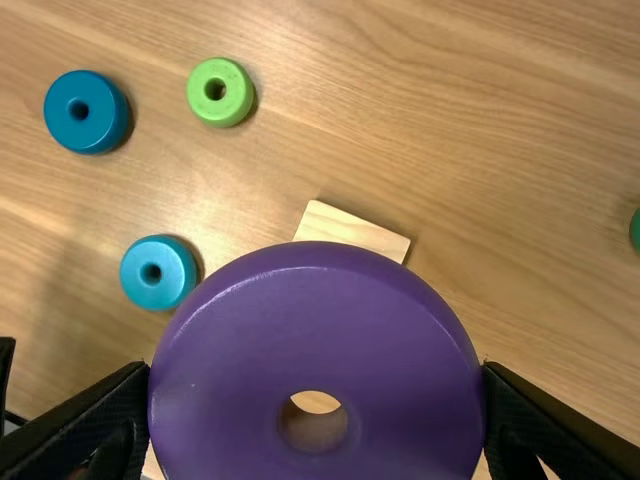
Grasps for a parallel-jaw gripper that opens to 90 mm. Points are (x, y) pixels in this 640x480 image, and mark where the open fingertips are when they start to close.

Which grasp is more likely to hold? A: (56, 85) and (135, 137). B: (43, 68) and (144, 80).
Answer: A

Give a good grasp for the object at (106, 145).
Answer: [[77, 165], [109, 64]]

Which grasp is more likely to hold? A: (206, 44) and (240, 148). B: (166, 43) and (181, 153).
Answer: A

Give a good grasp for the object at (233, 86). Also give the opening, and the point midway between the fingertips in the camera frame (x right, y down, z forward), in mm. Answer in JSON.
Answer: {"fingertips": [[194, 129], [254, 60]], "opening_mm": 74, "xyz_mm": [-72, -118, 312]}

